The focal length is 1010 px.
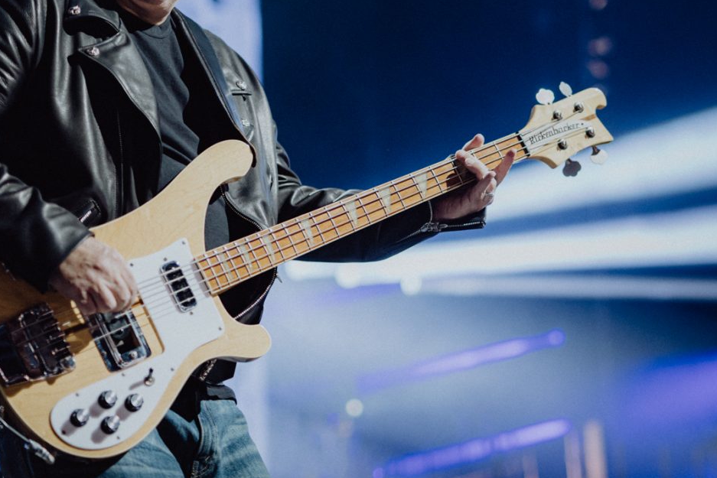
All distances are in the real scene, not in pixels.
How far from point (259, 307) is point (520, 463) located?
4.33 meters

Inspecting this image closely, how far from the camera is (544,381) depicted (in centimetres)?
624

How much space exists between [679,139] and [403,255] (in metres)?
1.86

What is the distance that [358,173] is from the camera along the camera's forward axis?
19.3 feet

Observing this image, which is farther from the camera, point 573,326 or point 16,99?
point 573,326

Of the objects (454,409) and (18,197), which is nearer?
(18,197)

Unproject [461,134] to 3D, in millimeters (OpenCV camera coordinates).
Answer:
(638, -651, 6192)

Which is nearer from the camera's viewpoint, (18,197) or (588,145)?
(18,197)

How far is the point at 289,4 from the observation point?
575 cm

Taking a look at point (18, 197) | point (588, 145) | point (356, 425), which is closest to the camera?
point (18, 197)

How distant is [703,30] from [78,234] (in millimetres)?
5052

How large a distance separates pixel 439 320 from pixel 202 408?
13.0 feet

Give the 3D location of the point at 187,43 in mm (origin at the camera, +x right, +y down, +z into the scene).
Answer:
(-394, -458, 2383)

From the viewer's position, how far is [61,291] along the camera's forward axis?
73.8 inches

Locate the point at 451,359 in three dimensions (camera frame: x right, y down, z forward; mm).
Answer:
(572, 730, 6129)

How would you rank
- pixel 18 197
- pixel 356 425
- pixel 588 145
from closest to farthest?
pixel 18 197, pixel 588 145, pixel 356 425

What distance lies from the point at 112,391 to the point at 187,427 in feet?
0.72

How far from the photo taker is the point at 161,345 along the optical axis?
2.02 m

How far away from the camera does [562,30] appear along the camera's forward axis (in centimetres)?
628

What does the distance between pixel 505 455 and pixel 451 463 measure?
369 mm

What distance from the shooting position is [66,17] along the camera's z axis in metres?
2.16

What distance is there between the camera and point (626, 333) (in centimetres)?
621

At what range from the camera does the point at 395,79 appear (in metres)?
6.05
